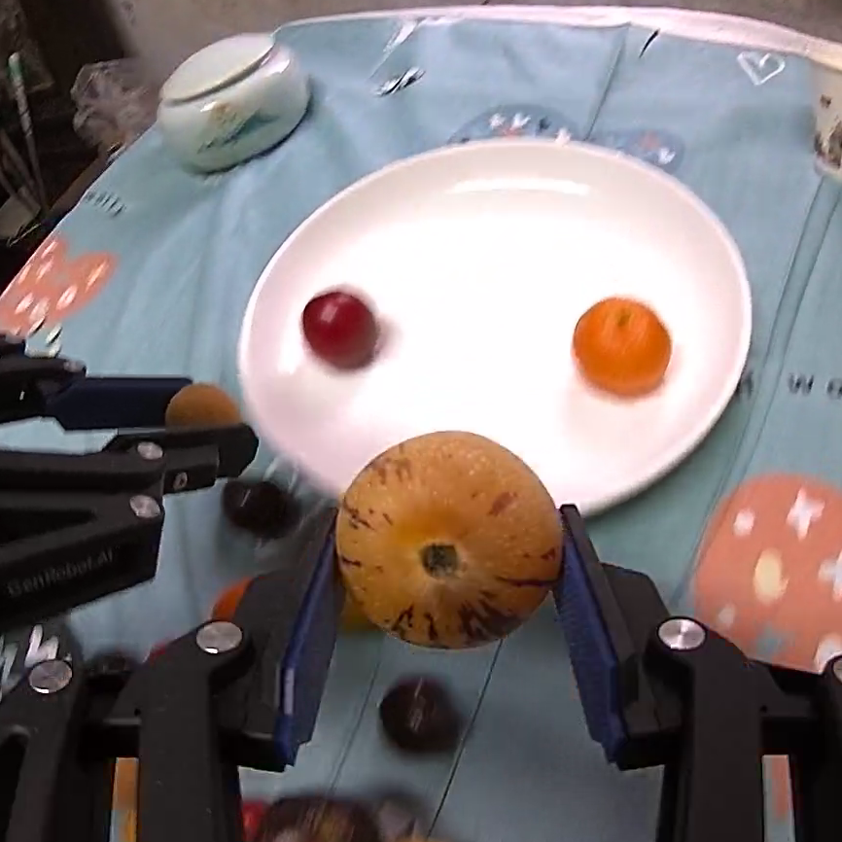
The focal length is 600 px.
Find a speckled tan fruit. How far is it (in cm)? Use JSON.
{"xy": [447, 528], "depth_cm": 9.6}
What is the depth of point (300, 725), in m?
0.069
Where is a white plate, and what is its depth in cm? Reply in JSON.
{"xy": [479, 252], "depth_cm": 34.0}
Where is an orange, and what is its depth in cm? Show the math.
Location: (619, 339)
Edges: (574, 330), (669, 362)
Size in pixels = √((669 − 574)² + (362 − 330)²) = 100 px
True size ≈ 4.4 cm
Depth = focal length × true size ÷ size in pixels = 600 × 4.4 ÷ 100 = 26.4 cm
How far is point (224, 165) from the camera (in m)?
0.459
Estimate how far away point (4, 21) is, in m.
1.059
